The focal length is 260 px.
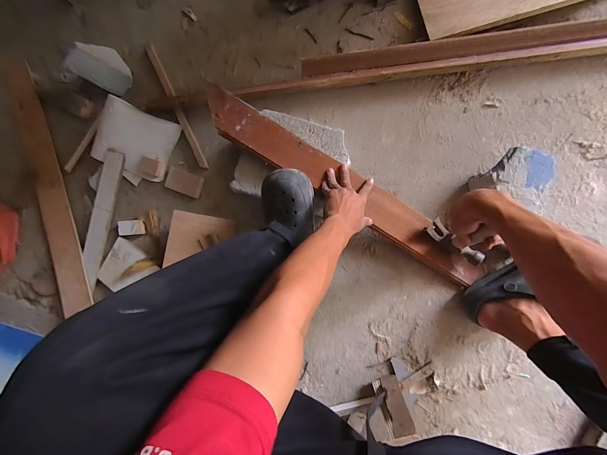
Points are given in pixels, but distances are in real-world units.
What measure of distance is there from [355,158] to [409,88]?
0.211 metres

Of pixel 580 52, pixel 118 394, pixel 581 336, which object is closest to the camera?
pixel 118 394

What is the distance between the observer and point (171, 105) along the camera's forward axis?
680mm

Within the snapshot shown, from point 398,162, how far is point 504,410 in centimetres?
62.9

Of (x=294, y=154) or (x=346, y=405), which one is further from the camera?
(x=346, y=405)

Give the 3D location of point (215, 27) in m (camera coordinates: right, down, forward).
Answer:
(-0.239, -0.541, 0.698)

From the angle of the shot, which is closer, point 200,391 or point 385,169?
point 200,391

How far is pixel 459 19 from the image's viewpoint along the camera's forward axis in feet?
1.889

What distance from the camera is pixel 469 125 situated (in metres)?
0.608

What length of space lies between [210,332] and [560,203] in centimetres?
76.1

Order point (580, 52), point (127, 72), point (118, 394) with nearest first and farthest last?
point (118, 394), point (580, 52), point (127, 72)

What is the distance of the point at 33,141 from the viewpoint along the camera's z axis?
2.544 feet

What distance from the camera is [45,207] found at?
0.760 metres

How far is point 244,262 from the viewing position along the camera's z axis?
0.405 meters

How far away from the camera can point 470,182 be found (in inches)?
23.34

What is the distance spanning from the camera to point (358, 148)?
2.114 feet

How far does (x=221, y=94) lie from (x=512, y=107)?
658 millimetres

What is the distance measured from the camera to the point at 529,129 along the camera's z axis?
23.17 inches

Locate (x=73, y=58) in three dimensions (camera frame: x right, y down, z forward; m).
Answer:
(-0.558, -0.408, 0.626)

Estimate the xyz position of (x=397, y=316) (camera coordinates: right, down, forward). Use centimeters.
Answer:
(23.0, 21.8, 63.1)

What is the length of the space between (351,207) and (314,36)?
1.591 feet

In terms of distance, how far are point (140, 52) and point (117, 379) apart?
0.871 metres
